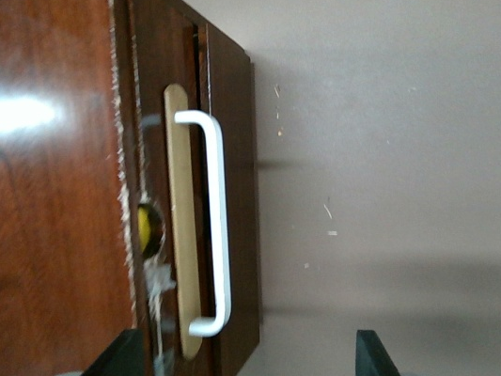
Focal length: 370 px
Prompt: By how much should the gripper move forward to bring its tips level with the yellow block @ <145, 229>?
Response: 71 millimetres

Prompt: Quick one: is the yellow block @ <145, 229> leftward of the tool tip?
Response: yes

